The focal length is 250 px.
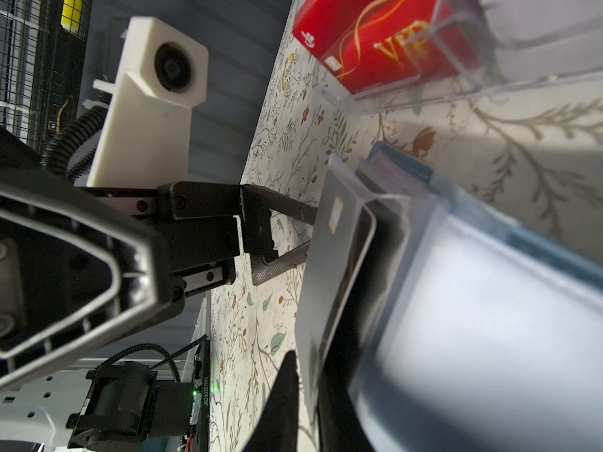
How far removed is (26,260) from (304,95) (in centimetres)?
25.9

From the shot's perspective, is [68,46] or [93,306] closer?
[93,306]

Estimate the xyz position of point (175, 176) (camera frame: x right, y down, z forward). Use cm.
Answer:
(-7.7, -2.9, 15.8)

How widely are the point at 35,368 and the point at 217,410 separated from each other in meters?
0.299

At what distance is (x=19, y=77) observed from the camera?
16.19 inches

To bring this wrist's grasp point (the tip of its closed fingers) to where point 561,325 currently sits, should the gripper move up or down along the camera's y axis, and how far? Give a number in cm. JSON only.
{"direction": "up", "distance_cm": 2.8}

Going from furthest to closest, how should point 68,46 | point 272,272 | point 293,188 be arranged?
1. point 68,46
2. point 293,188
3. point 272,272

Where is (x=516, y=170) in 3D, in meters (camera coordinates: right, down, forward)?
(0.064, -0.016, 0.073)

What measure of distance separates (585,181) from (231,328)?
13.88 inches

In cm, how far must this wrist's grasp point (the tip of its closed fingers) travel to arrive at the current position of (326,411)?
2.5

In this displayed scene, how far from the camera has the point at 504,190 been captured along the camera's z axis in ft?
0.248

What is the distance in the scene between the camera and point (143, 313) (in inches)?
2.42

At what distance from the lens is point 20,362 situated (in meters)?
0.076

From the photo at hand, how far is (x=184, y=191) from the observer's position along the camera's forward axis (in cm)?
14.5

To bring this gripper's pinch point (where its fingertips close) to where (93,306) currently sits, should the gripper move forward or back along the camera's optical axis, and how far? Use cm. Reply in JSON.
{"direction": "back", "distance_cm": 2.9}

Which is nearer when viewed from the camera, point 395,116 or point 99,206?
point 99,206

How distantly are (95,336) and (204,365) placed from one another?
412 mm

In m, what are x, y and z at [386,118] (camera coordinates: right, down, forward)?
(0.047, -0.055, 0.137)

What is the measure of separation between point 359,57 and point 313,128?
0.357 feet

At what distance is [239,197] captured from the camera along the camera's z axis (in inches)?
7.04

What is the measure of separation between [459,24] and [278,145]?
0.270m

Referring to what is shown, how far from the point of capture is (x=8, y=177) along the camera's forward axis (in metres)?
0.077

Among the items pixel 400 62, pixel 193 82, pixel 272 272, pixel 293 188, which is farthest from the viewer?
pixel 293 188

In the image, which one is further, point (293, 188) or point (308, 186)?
point (293, 188)

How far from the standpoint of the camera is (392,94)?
0.136 meters

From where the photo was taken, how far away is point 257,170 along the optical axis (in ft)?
1.360

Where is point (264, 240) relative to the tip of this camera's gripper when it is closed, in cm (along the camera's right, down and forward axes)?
(-2.7, -3.9, 8.1)
